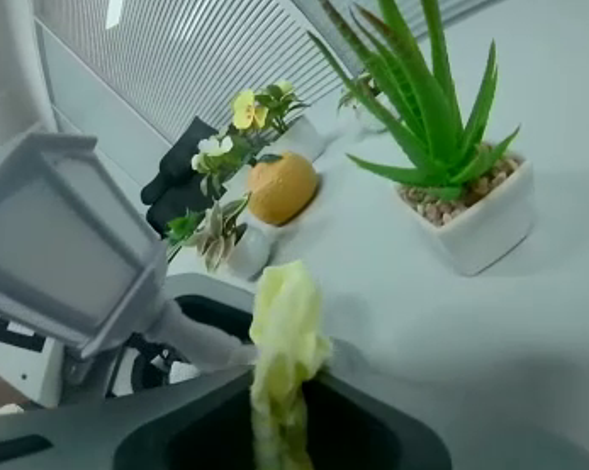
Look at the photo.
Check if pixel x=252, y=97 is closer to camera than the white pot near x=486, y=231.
No
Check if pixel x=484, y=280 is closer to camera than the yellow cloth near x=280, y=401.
No
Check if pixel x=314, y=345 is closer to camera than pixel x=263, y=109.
Yes
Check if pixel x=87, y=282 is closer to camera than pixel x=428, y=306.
Yes
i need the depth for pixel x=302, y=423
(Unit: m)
0.091m
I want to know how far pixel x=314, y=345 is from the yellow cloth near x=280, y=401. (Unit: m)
0.025m
